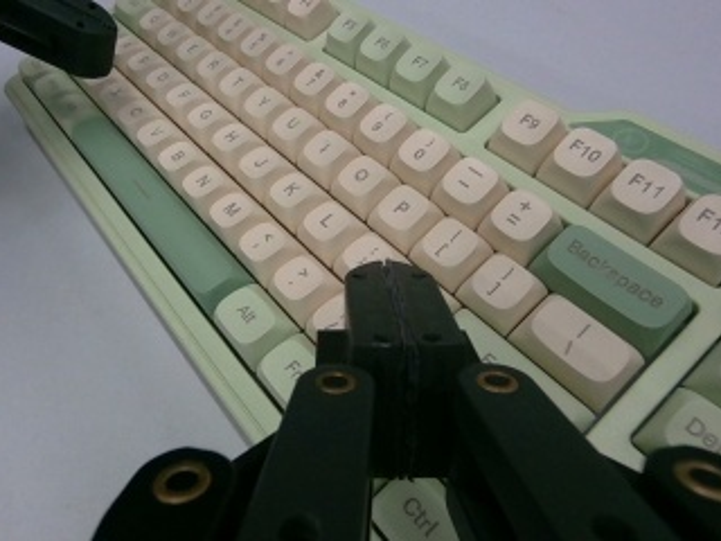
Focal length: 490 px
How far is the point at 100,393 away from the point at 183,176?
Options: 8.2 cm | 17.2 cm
8.2 cm
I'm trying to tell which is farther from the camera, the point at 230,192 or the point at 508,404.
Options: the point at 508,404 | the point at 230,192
the point at 230,192
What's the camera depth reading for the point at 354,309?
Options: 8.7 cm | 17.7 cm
8.7 cm
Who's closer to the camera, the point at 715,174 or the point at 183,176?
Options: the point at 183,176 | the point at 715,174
the point at 715,174
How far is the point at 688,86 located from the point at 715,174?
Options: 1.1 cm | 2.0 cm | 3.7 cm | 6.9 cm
6.9 cm
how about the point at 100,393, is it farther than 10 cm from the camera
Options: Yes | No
Yes
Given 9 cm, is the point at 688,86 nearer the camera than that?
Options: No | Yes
No
